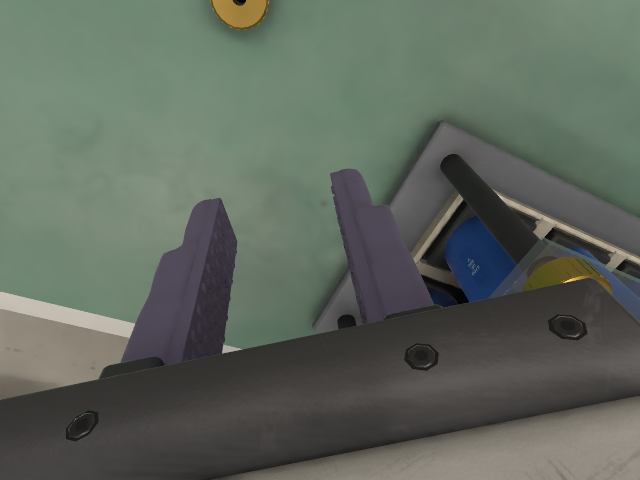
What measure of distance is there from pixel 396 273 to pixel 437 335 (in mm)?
33

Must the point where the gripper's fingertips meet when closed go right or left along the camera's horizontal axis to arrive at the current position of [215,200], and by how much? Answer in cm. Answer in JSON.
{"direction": "left", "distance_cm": 2.2}

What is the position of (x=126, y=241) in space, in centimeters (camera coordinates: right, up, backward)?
(-12.9, -0.1, -27.9)

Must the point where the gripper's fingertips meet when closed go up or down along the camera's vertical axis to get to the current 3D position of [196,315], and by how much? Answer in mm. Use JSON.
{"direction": "down", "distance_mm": 29}

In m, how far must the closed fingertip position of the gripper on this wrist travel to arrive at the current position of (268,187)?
0.118

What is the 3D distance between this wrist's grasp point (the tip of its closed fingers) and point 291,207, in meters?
0.124

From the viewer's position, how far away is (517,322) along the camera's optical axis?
0.200 ft

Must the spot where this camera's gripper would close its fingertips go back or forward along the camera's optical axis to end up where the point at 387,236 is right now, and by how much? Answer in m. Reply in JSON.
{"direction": "back", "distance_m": 0.045}

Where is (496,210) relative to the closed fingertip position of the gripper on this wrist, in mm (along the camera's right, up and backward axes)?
(97, 2, -44)

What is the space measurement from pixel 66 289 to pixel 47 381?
5.149 feet

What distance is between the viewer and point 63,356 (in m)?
1.478

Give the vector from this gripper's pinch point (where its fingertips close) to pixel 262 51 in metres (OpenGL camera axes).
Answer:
(-0.017, 0.089, -0.071)

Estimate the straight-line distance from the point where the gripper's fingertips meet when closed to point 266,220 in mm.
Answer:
130

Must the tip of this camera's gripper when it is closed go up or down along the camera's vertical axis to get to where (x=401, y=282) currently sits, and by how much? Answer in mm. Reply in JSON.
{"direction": "down", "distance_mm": 21}

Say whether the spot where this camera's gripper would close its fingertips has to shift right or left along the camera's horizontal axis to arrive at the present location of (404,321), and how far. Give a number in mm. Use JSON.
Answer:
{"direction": "right", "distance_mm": 27}

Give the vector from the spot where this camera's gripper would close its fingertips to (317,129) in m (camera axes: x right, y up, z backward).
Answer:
(0.012, 0.054, -0.097)

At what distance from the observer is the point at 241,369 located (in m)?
0.064

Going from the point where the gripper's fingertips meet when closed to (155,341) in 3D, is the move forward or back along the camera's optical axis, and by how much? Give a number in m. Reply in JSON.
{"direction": "back", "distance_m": 0.061}

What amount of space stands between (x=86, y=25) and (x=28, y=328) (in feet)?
4.975

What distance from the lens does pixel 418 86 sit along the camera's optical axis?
240mm
